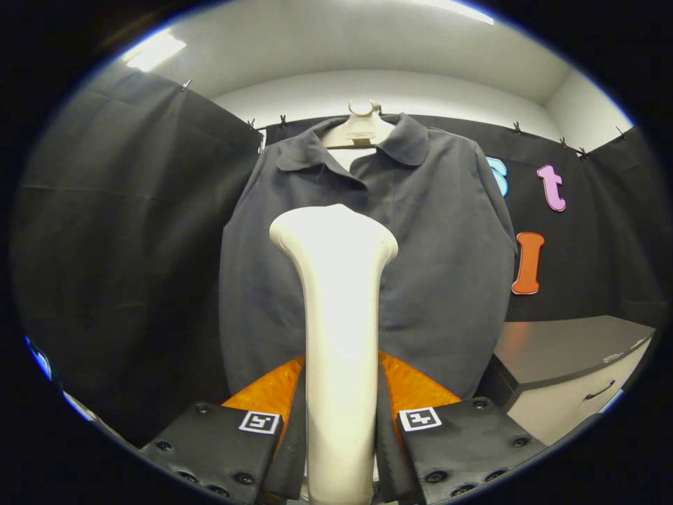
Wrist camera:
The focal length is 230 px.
- Can you tell if the spot at 517,306 is more than 20 inches away from the camera? (yes/no)
- yes
- Compute the depth of the hanging shirt at 442,231 in camera coordinates. Round it.
- Looks like 11 inches.
- Which has the larger depth value, the spot at 349,132 or the garment steamer at 336,315?
- Probably the spot at 349,132.
- How far into the scene is the spot at 278,123, counting from the camera? Round it.
- About 54 inches from the camera.
- nearer the camera? the spot at 172,252 or the spot at 210,204
- Should be the spot at 172,252.
- how far apart the hanging shirt at 442,231 and the garment steamer at 336,315
Round it.
- Close to 9 inches.
